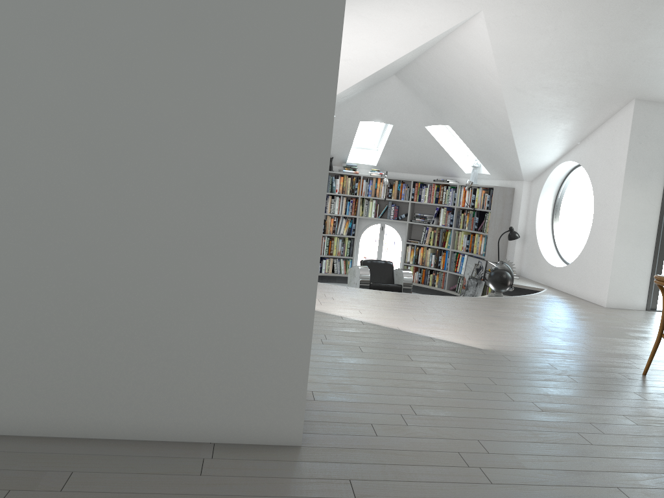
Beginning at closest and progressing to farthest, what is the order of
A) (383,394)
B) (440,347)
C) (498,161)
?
(383,394) < (440,347) < (498,161)

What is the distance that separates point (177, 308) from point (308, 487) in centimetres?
85

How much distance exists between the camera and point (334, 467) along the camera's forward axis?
7.52ft

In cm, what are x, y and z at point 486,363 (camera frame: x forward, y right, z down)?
(397, 107, 91)

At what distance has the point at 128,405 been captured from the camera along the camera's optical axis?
2.34 metres

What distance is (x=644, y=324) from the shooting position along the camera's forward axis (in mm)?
5986

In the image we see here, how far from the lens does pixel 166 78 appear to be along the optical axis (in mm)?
2235

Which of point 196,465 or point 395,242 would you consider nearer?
point 196,465

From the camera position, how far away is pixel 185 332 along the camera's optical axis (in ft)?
7.67

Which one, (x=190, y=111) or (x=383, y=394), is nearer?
(x=190, y=111)

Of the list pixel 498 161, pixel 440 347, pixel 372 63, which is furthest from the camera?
pixel 498 161

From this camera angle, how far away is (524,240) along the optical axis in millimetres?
8968

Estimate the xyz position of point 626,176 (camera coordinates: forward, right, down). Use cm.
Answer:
(669, 343, -65)

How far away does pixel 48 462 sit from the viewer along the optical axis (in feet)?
6.93

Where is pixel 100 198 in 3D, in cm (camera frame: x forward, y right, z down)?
(225, -90, -13)

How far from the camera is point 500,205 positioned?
9.17 metres

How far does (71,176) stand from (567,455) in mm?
2452

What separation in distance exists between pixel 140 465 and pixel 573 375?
9.63 ft

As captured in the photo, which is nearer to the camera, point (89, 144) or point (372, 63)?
point (89, 144)

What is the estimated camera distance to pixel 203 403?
237cm

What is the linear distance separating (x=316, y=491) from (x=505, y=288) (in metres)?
5.88

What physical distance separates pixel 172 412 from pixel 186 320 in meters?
0.39

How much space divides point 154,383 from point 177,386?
0.31ft
